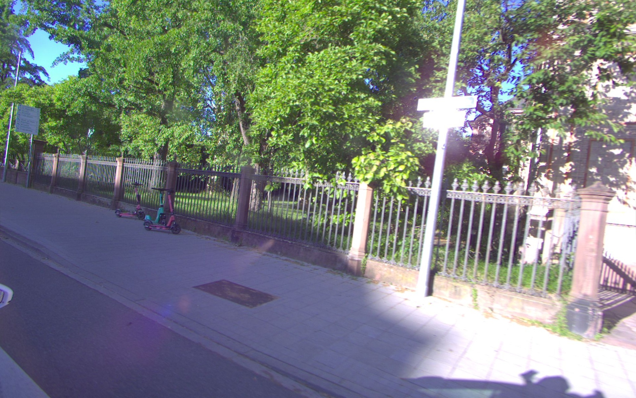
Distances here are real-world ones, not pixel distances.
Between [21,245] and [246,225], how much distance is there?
4.65 metres

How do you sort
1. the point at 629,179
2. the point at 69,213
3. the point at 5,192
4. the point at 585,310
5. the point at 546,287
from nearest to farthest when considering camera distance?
1. the point at 585,310
2. the point at 546,287
3. the point at 629,179
4. the point at 69,213
5. the point at 5,192

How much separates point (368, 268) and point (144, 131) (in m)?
33.4

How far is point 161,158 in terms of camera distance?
58.6 ft

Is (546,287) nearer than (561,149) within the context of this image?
Yes

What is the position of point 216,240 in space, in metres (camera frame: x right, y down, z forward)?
(-2.81, 0.86, 8.94)

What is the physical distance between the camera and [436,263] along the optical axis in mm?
5981

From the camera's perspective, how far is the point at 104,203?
44.9 ft

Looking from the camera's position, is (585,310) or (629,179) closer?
(585,310)

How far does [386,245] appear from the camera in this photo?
744 centimetres

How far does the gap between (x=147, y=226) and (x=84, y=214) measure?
3.58 metres

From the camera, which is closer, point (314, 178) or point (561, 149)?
point (314, 178)

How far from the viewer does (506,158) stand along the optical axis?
30.1ft

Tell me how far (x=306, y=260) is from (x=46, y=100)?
884 inches

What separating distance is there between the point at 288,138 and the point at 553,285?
5420 millimetres

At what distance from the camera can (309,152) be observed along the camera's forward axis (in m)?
7.92

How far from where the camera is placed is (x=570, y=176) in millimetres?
8737

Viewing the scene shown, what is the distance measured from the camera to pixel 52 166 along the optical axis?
1775 cm

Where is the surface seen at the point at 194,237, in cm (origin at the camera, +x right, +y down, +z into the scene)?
(-349, 80, 912)

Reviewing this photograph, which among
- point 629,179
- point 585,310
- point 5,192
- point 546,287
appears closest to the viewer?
point 585,310

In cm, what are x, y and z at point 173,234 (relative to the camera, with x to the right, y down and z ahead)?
(-408, 73, 913)

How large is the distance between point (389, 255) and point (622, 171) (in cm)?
659

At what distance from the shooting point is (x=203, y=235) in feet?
31.6
